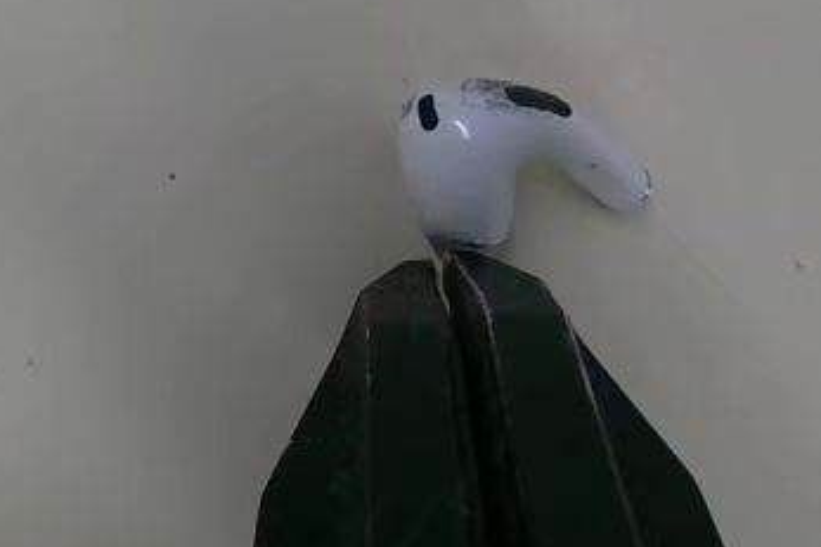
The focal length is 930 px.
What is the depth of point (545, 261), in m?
0.106
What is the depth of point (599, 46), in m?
0.104
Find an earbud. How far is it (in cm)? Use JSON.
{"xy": [467, 133], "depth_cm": 8.9}
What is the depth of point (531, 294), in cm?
8.0
